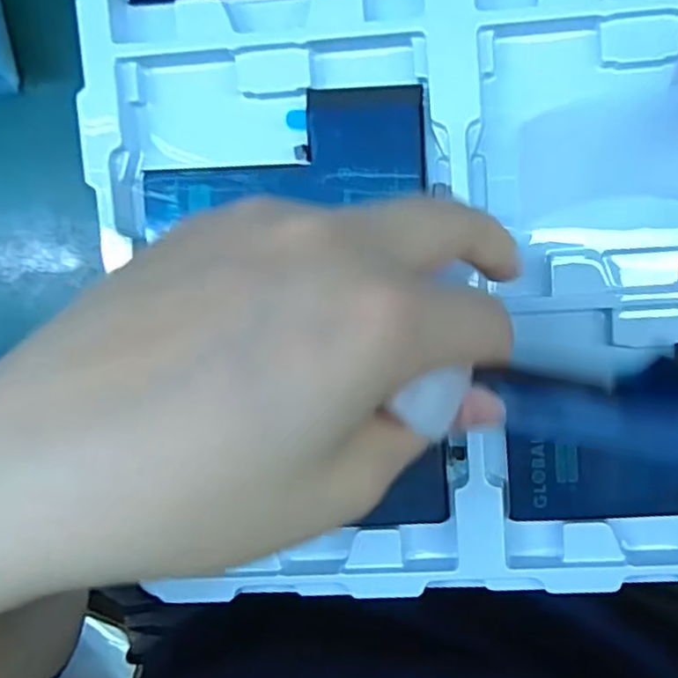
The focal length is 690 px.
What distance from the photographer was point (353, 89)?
262mm

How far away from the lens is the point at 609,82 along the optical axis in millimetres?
240

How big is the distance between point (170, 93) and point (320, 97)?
0.194 ft

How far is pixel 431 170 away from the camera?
0.259 meters

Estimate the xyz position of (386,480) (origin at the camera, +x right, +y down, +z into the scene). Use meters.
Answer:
(0.014, 0.035, 0.169)

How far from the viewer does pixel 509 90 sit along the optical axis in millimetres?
250

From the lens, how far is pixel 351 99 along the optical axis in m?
0.264

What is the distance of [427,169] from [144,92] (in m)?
0.113

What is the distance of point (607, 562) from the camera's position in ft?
0.809

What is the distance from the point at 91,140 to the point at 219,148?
0.046 meters

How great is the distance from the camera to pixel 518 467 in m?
0.258

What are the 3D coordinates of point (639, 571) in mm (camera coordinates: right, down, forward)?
(116, 88, 243)

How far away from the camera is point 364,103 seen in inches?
10.33

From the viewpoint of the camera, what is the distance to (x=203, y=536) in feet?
0.465

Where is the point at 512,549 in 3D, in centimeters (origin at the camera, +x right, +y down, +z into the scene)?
(7.1, 8.3, 26.1)

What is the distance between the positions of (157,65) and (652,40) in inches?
7.25
